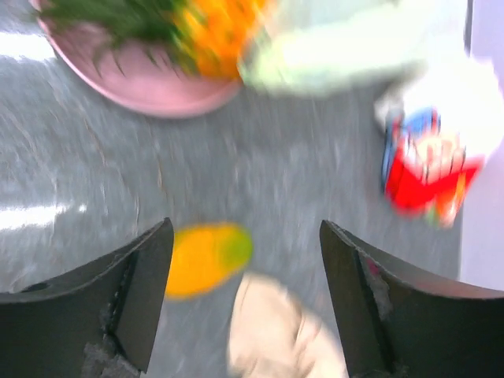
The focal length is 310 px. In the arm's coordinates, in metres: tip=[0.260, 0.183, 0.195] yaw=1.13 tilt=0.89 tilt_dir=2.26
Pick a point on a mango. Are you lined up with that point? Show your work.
Mango: pixel (206, 257)
Going straight down, the gripper lands at: (163, 197)
Error right in the picture ≈ 0.025 m
Error up in the picture ≈ -0.051 m
Picture right, in the arm's axes = (cos(yaw), sin(yaw)) = (cos(1.13), sin(1.13)) = (0.427, 0.904)
Picture up, in the arm's axes = (-sin(yaw), cos(yaw)) = (-0.904, 0.427)
Move = error right * picture right + error up * picture up = 0.025 * (0.427, 0.904) + (-0.051) * (-0.904, 0.427) = (0.057, 0.001) m
Goal = tip + move = (0.260, 0.183) + (0.057, 0.001) = (0.317, 0.184) m
Length of the move = sqrt(0.057^2 + 0.001^2) = 0.057 m
Lined up (within 0.02 m)? 0.057 >= 0.02, so no
